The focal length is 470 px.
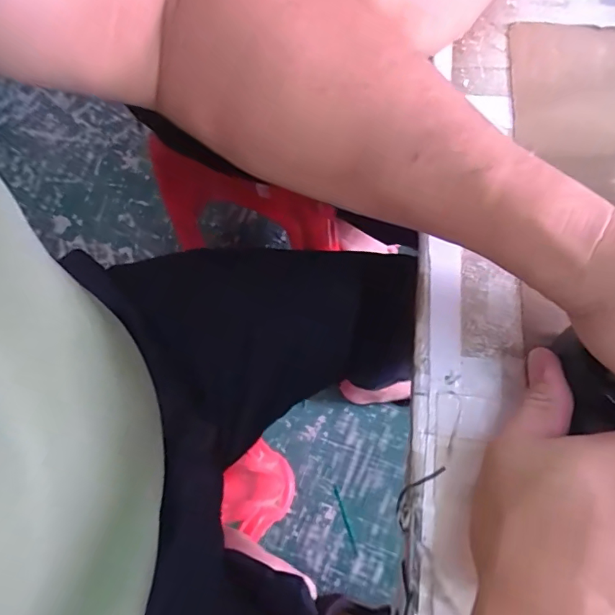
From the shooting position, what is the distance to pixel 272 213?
2.401 ft

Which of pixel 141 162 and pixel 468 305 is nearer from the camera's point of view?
pixel 468 305

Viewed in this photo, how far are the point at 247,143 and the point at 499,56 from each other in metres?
0.248

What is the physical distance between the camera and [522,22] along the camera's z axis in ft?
1.179

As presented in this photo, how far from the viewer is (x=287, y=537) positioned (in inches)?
35.91

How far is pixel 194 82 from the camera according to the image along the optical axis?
0.697 ft

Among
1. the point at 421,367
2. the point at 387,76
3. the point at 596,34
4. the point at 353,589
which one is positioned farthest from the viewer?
the point at 353,589

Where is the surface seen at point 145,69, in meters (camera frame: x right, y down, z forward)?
(-0.073, -0.110, 0.215)

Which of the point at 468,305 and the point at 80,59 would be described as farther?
the point at 468,305

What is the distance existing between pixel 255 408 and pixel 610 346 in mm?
385

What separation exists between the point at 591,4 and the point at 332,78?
0.320 m

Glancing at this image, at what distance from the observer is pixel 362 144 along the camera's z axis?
0.204 metres

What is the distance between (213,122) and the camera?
225 mm

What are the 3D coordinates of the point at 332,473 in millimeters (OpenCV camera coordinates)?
(52, 316, 945)

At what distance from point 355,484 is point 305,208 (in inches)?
21.25

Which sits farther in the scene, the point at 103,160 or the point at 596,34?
the point at 103,160

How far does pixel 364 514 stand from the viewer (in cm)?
91.5

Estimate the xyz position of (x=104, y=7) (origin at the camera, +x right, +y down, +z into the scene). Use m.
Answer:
(-0.079, -0.119, 0.185)

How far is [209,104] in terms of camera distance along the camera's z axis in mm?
216

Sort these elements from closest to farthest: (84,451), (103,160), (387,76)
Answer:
(387,76) < (84,451) < (103,160)

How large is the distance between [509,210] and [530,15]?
0.908 ft

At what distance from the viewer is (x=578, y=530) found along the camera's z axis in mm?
171

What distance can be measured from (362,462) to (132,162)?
3.024 ft
